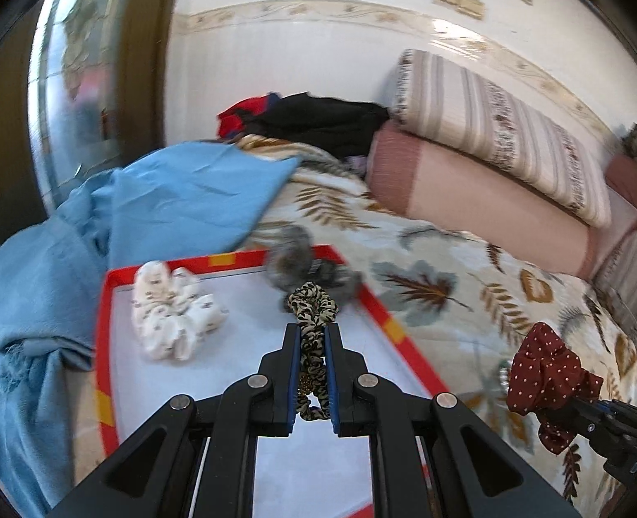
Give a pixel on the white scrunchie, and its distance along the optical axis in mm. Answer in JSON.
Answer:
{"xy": [172, 311], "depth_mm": 178}

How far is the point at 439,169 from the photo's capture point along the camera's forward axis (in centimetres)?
50.8

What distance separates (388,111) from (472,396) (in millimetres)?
709

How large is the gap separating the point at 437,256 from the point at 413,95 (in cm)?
34.7

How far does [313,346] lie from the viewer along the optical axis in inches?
4.47

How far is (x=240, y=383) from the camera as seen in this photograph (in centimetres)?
7.5

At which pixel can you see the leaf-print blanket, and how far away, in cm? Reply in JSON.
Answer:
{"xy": [459, 253], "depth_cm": 43.8}

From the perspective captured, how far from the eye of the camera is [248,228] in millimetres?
354

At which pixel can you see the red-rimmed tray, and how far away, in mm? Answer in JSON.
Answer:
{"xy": [107, 319], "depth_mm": 164}

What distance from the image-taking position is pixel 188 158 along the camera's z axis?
0.471 m

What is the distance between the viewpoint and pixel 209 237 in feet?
1.030

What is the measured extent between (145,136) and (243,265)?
932 mm

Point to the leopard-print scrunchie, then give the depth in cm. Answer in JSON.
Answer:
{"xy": [312, 307], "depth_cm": 13.0}

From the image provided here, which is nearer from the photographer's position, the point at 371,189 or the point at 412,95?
the point at 412,95

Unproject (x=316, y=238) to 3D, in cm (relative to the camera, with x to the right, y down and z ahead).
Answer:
(-0.3, -3.1, 37.8)

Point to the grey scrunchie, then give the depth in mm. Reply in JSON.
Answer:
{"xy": [307, 265], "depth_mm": 233}

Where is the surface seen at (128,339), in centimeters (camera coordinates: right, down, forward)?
(-16.7, 7.0, 17.0)

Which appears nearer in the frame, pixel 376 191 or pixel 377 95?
pixel 376 191

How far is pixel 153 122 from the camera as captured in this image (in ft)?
2.512

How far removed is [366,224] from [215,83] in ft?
2.788

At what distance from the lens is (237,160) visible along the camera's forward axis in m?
0.506

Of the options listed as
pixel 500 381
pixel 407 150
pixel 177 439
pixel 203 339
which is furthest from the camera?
pixel 407 150
